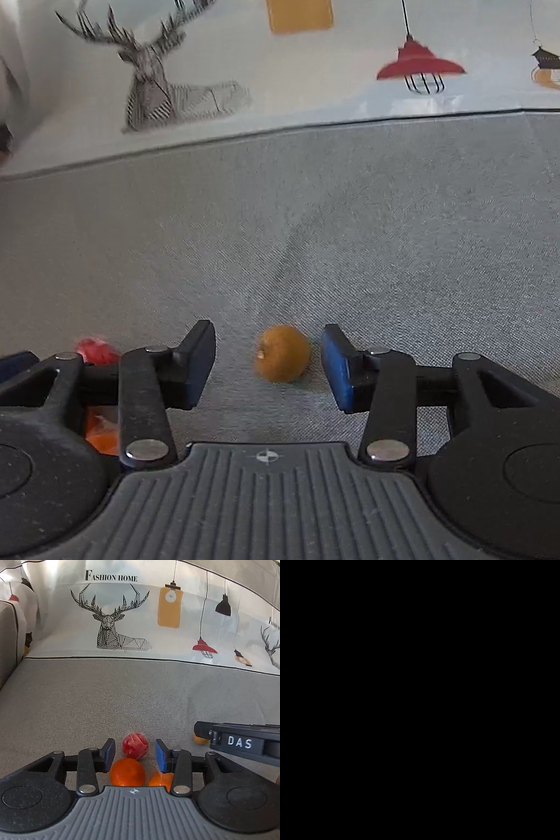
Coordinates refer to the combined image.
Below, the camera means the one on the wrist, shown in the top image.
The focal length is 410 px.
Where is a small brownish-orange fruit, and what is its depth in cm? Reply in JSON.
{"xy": [282, 353], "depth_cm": 18.4}
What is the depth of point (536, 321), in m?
0.175
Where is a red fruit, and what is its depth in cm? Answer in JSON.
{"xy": [96, 350], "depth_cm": 19.0}
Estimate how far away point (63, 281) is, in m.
0.262
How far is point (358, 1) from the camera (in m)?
0.330
